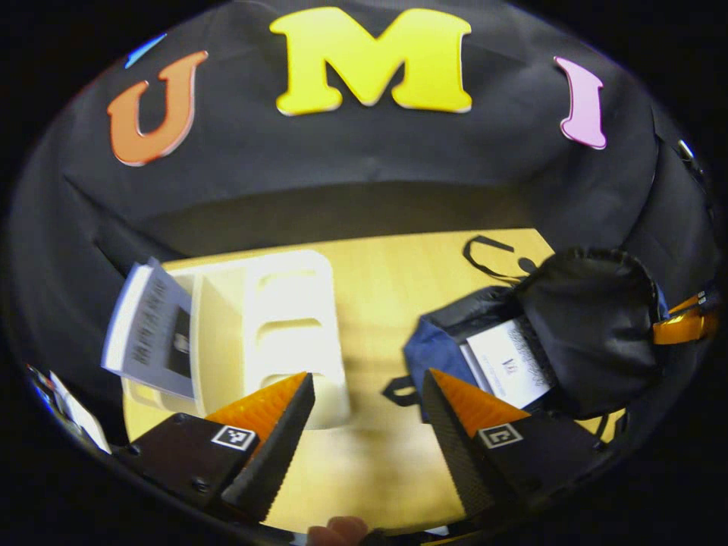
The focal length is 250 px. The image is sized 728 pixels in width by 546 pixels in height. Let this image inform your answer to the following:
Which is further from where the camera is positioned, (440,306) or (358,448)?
(440,306)

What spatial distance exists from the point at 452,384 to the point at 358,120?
0.48 m

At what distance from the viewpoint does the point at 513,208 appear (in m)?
0.55

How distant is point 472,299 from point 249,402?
0.41 metres

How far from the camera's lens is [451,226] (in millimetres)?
604

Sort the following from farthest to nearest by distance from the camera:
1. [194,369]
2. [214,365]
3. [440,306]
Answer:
[440,306] → [214,365] → [194,369]

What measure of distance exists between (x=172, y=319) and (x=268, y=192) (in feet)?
1.19

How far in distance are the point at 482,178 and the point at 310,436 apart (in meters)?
0.66

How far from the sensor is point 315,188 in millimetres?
485

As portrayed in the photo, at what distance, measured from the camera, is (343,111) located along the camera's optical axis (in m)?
0.36

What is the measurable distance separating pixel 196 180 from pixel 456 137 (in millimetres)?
582

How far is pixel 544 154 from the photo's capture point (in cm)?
37.3

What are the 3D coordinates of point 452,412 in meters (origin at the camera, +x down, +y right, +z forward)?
(0.071, 0.039, 0.086)

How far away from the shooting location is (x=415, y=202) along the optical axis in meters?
0.53

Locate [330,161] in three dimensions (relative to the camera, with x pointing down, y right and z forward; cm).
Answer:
(-25.8, -7.0, 44.2)

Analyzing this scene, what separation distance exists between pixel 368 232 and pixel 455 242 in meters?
0.23

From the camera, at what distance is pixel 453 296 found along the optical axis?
1.630 feet

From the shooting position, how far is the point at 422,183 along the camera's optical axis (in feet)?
1.60

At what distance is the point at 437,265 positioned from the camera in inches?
21.87

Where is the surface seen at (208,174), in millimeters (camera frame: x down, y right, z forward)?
(-255, -355, 426)

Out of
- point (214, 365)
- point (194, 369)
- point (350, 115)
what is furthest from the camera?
point (350, 115)

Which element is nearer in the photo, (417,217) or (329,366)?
(329,366)

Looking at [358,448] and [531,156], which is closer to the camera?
[358,448]
